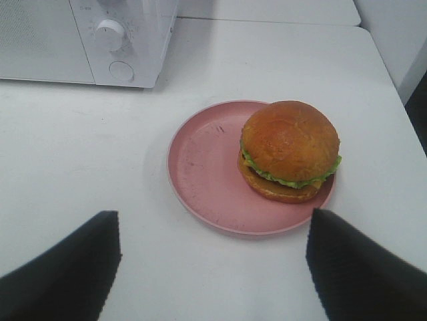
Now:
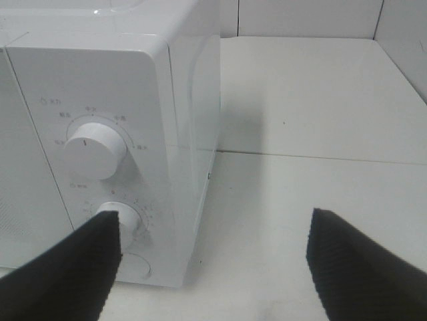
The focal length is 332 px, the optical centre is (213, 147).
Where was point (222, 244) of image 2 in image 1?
[180, 72]
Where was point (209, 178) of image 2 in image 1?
[171, 31]
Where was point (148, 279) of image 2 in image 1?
[132, 83]
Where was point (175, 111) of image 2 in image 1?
out of view
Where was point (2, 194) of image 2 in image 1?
[35, 18]
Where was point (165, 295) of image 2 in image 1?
[144, 96]
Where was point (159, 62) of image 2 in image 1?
out of view
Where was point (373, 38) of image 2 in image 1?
out of view
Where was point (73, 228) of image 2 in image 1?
[82, 43]
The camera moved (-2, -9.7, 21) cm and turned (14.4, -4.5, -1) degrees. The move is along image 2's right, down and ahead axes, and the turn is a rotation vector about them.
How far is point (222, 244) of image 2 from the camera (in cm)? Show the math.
Same point in image 1: (180, 72)
Lens distortion: small
With the camera's turn undone = (180, 72) rotated by (-14.4, 4.5, 1) degrees = (207, 157)
Shift in y = 157 - 244 = -87 px
Pixels from centre = 157 - 147 = 10 px
Depth = (focal length · move down - pixels from centre · move ahead) / shift = (332 · (-9.7) - 10 · 21) / (-87) = (-3220.4 - 210) / (-87) = -3430.4 / (-87) = 39.4 cm
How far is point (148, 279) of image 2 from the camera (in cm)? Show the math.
Same point in image 1: (132, 83)
Lens distortion: small
With the camera's turn undone = (132, 83) rotated by (-14.4, 4.5, 1) degrees = (161, 166)
Shift in y = 166 - 279 = -113 px
Pixels from centre = 166 - 147 = 19 px
Depth = (focal length · move down - pixels from centre · move ahead) / shift = (332 · (-9.7) - 19 · 21) / (-113) = (-3220.4 - 399) / (-113) = -3619.4 / (-113) = 32.0 cm
